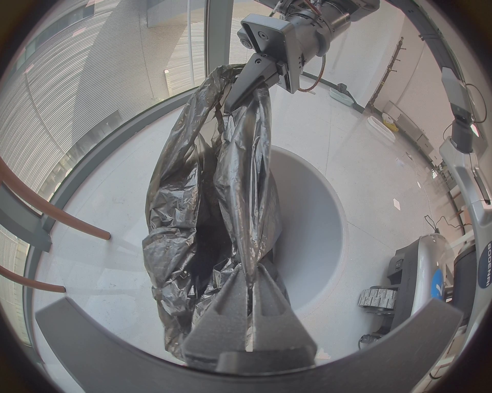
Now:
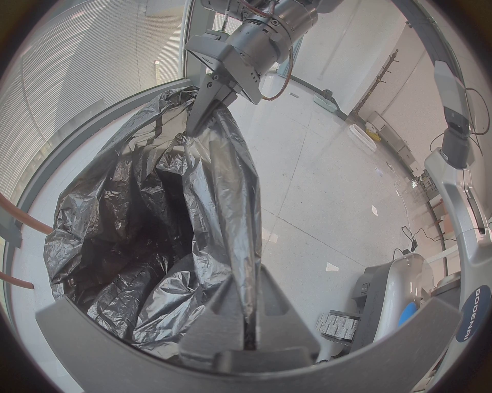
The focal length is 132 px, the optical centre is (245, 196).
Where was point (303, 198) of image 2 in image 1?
[337, 189]
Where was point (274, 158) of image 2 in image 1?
[307, 153]
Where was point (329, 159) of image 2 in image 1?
[354, 152]
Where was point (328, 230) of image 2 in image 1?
[361, 217]
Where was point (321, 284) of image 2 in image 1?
[360, 265]
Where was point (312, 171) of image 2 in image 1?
[341, 164]
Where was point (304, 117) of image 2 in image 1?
[325, 113]
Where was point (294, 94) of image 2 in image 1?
[311, 91]
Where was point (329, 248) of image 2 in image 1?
[363, 233]
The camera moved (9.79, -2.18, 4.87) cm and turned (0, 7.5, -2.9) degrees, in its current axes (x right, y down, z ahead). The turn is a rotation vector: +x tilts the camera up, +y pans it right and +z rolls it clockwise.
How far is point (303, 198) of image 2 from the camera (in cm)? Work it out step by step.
Match in image 1: (337, 189)
Lens distortion: too large to triangulate
Depth by eye ≈ 49.3 cm
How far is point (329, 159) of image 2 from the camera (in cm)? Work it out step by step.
Match in image 1: (354, 152)
Lens distortion: too large to triangulate
Depth by eye ≈ 67.8 cm
